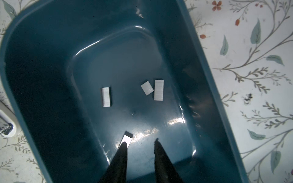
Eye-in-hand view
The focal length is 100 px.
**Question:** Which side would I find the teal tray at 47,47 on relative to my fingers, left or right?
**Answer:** Left

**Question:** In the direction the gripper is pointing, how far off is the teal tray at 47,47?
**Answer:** Approx. 2 inches

